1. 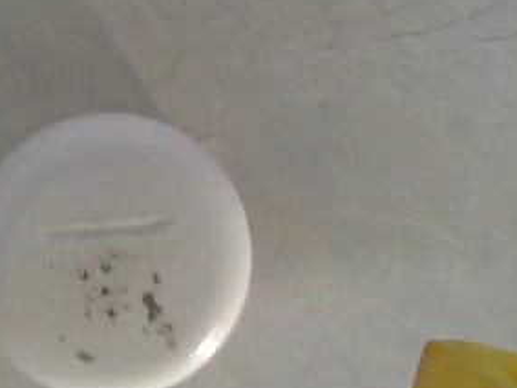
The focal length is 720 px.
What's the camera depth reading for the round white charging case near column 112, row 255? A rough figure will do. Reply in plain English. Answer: The round white charging case near column 112, row 255 sits about 116 mm away.
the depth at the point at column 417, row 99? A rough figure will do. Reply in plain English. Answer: Maybe 146 mm.
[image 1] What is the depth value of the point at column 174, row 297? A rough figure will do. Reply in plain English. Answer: It's 120 mm away.
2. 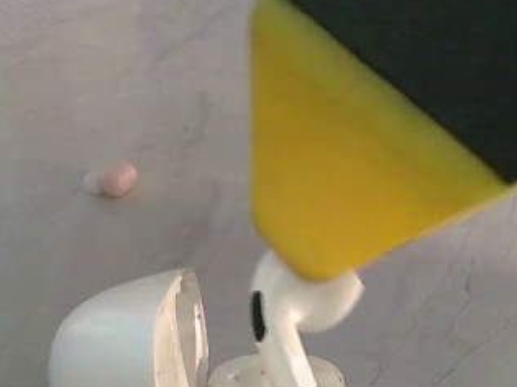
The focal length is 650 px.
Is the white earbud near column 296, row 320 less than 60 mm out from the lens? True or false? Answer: False
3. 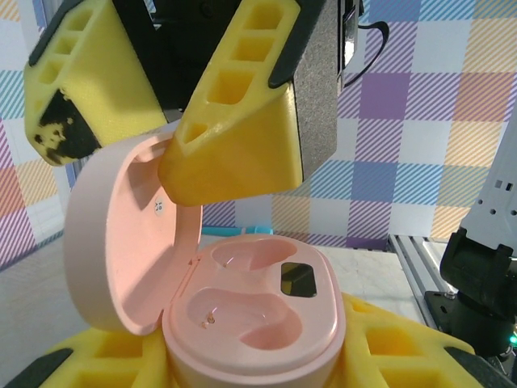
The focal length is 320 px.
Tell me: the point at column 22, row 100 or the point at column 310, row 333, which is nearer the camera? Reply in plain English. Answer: I'd say the point at column 310, row 333.
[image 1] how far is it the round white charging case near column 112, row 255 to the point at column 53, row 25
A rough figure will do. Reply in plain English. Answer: It comes to 47 mm.
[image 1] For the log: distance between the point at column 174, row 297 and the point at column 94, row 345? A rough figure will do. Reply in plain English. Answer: About 15 mm, straight-line.
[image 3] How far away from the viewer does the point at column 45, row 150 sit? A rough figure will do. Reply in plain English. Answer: 105 mm or so.
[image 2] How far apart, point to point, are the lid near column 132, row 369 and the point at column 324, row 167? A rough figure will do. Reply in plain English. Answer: Somewhere around 32 mm.
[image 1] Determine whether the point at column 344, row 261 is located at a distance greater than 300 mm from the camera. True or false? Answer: False
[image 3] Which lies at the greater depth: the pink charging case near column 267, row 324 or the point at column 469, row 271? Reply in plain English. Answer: The point at column 469, row 271 is farther.
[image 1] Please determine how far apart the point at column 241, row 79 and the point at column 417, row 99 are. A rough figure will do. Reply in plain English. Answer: Roughly 34 mm.
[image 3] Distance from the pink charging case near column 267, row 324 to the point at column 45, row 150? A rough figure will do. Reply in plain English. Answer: Somewhere around 91 mm.
